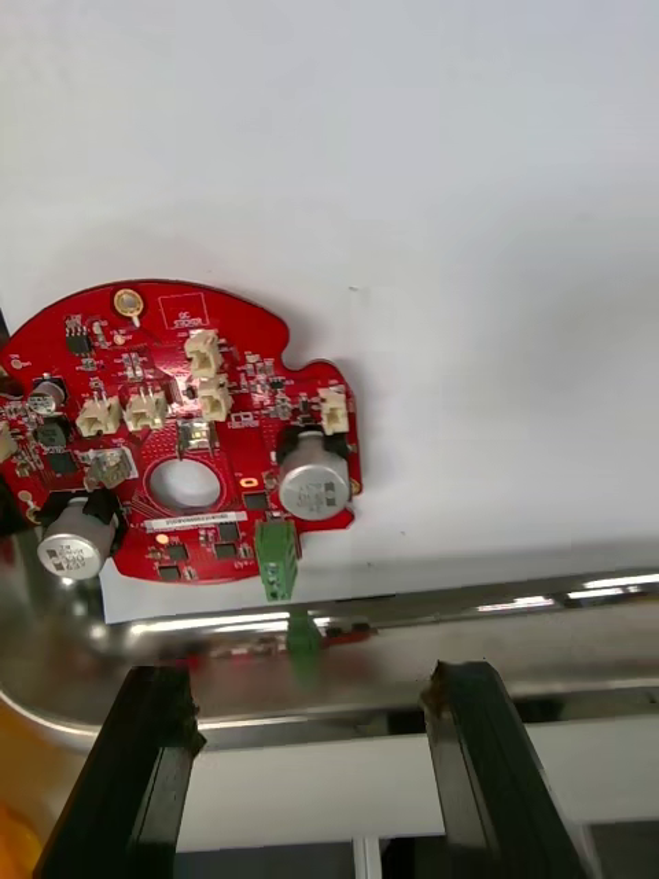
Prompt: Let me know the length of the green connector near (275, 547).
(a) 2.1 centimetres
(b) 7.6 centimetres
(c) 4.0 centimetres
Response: a

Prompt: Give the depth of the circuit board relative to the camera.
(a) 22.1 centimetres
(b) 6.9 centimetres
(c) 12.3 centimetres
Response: c

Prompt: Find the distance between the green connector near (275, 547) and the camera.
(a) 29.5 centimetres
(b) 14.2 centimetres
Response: b

